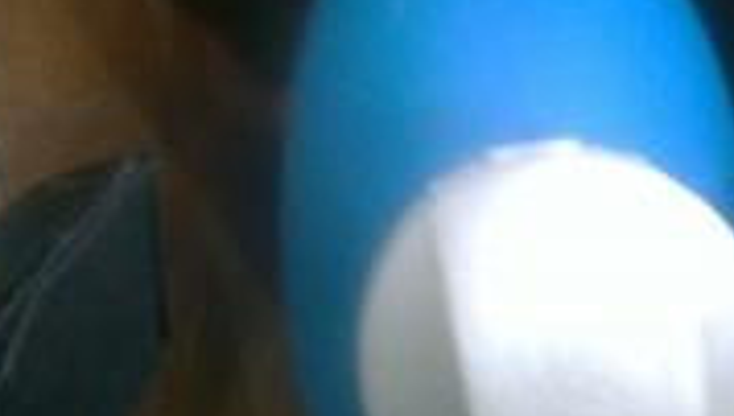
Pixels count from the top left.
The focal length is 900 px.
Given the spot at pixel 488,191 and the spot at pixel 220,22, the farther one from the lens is the spot at pixel 220,22.
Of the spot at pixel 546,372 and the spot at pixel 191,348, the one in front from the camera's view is the spot at pixel 546,372.
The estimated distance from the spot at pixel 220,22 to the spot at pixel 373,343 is 14.7cm.
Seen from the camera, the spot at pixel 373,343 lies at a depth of 7.2cm.
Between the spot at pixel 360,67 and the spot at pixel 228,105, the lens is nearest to the spot at pixel 360,67.
